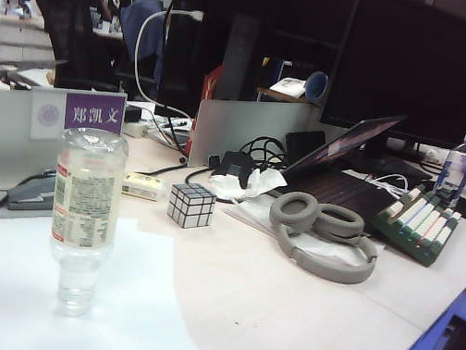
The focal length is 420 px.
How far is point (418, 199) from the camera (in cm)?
96.6
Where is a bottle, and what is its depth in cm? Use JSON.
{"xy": [83, 216], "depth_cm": 39.7}
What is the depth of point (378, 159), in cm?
140.5
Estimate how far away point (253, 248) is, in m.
0.695
